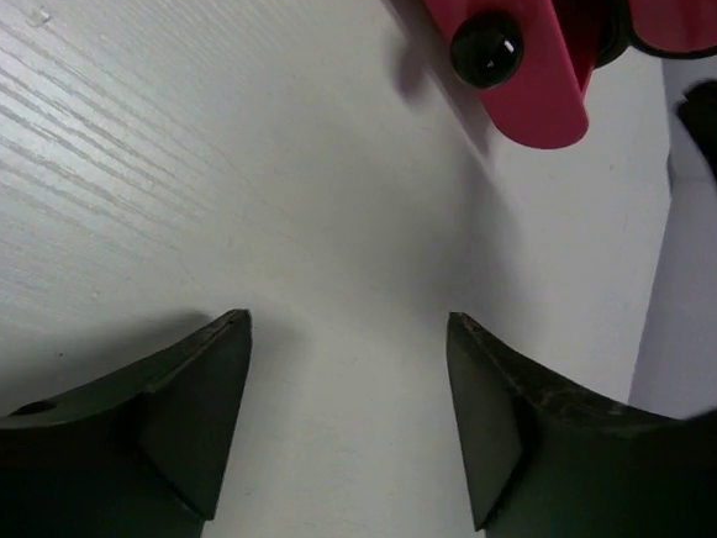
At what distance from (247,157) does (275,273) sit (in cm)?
4.2

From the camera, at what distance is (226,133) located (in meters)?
0.154

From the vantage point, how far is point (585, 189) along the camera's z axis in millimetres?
440

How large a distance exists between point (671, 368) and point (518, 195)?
0.620 m

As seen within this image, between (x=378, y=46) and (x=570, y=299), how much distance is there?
331mm

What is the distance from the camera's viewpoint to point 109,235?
13.1 cm

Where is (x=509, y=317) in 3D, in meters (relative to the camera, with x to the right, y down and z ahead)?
(0.107, 0.035, 0.342)

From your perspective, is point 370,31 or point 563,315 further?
point 563,315

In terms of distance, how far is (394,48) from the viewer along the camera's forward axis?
210mm

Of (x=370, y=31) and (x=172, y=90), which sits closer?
(x=172, y=90)

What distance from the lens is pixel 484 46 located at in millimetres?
192

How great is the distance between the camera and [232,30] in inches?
5.93

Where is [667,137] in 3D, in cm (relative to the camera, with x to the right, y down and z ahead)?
(46.4, -19.8, 71.6)

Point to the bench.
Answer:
(163,151)

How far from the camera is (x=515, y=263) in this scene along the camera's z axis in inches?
13.35

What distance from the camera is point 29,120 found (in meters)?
0.114

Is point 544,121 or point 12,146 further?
point 544,121

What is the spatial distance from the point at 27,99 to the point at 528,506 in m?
0.135
